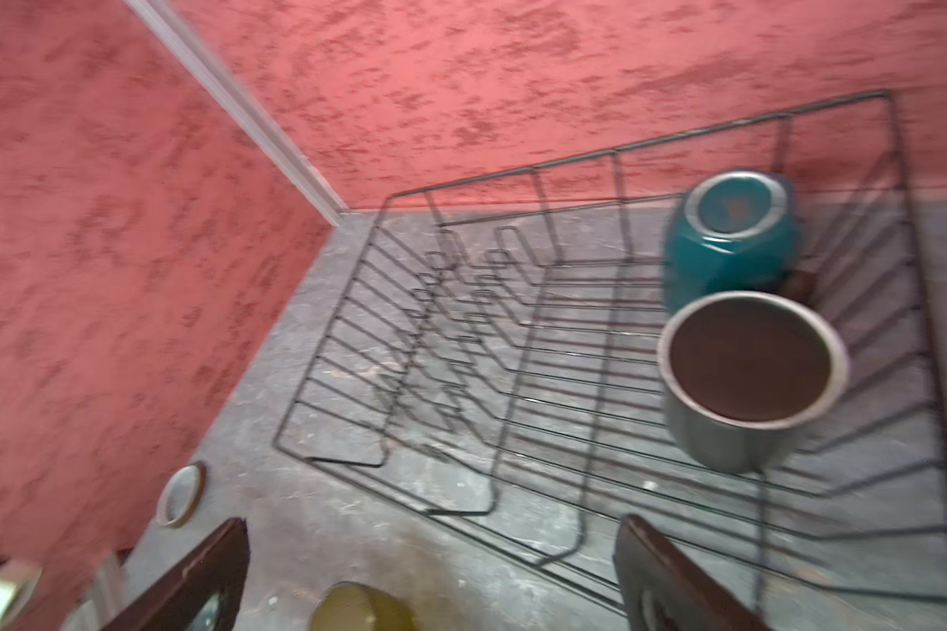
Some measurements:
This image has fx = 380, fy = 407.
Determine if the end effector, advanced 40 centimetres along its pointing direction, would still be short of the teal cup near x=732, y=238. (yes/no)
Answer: no
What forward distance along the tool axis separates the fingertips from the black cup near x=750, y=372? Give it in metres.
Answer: I'd say 0.112 metres.
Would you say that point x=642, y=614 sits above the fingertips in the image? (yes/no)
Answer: No.
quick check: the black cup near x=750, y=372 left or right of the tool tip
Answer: I'm going with right.
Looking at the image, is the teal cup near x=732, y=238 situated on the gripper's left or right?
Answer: The teal cup near x=732, y=238? right.
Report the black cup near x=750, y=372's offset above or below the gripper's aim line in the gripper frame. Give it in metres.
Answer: Go 0.028 metres down.
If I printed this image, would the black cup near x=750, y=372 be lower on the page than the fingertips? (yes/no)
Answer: No.
